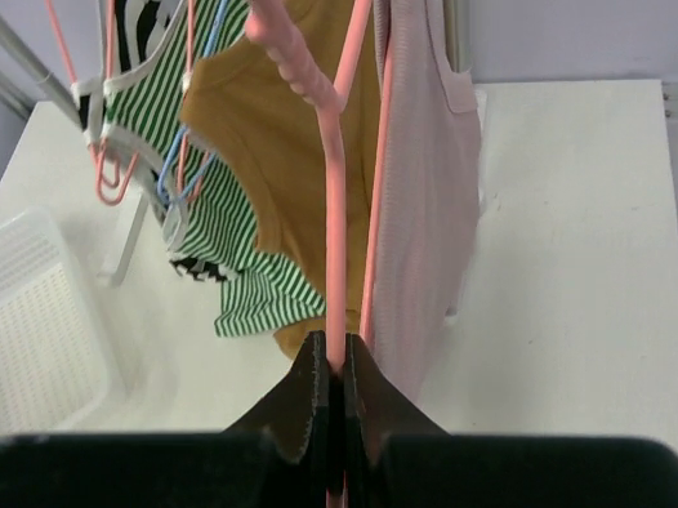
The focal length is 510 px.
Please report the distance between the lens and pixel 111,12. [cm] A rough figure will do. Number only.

52

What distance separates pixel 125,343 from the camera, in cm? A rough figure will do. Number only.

73

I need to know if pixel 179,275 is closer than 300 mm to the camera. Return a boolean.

false

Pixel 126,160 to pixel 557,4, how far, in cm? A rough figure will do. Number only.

57

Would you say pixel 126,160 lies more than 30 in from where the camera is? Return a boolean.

false

